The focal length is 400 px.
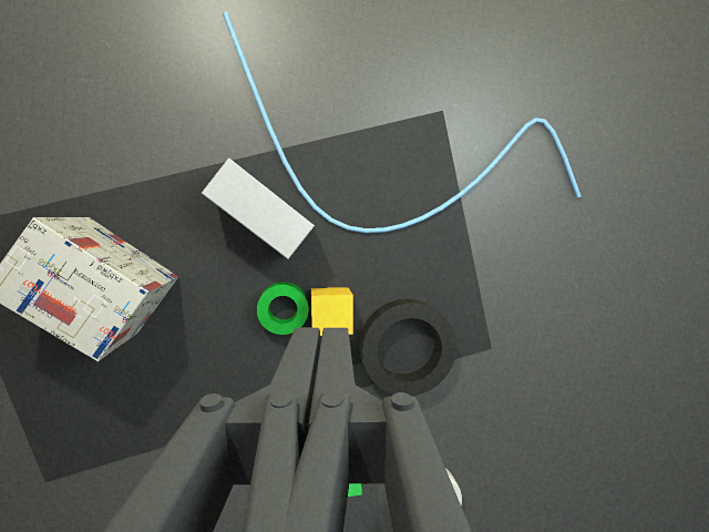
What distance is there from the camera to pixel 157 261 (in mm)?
431

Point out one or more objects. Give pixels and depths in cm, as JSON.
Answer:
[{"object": "box", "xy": [81, 283], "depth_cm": 34.0}, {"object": "cube", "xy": [332, 308], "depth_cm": 41.8}, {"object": "block", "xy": [257, 208], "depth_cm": 37.6}]

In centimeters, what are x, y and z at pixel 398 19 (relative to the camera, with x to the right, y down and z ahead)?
(4.8, -26.9, 43.3)

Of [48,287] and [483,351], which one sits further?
[483,351]

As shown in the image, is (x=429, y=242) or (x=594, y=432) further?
(x=594, y=432)

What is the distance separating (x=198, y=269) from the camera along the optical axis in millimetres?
438

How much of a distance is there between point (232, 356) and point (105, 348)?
0.442ft

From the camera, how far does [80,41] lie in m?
0.396

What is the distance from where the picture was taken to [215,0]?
0.407 meters

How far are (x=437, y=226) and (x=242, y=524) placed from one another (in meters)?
0.431

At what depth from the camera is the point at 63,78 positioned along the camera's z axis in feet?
1.307

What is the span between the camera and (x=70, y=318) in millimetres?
343

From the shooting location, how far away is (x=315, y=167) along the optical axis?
44.0 cm

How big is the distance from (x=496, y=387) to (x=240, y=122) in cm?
44.0

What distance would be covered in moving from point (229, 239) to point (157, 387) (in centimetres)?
18.6

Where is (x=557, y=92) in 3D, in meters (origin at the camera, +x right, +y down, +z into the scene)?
(0.239, -0.204, 0.466)

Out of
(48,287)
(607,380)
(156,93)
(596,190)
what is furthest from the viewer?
(607,380)

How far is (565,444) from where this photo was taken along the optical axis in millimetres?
529
